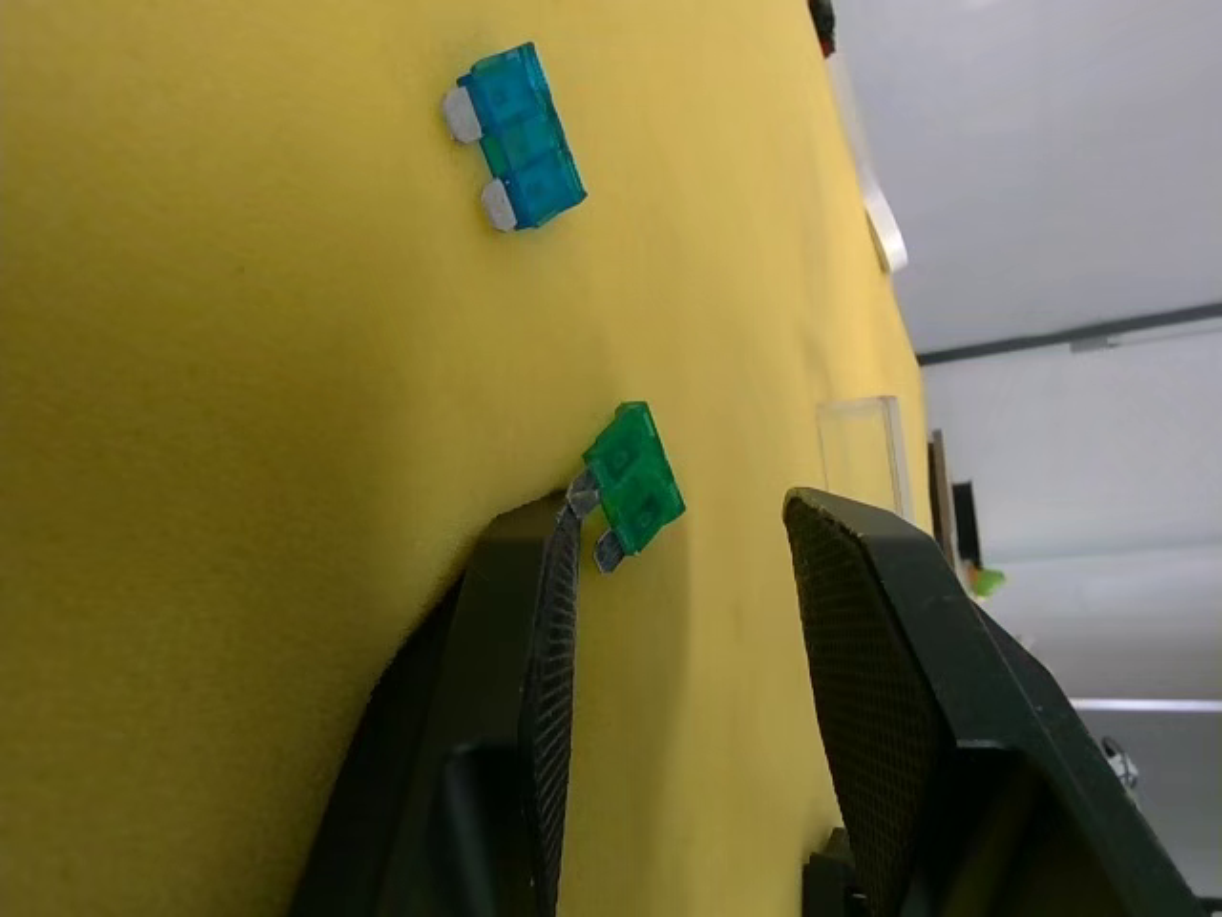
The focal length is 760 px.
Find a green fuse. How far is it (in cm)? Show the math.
Pixel: (634, 480)
Endpoints: (602, 429), (646, 547)
Span in pixels = sqrt((646 - 602)^2 + (547 - 429)^2) = 126 px
Physical span ≈ 1.7 cm
Distance from the camera = focal length * physical span / span in pixels = 760 * 1.7 / 126 = 10.3 cm
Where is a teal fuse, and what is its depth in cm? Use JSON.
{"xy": [518, 140], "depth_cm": 8.7}
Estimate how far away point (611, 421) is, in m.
0.106
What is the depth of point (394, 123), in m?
0.074
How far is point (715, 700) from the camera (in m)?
0.121
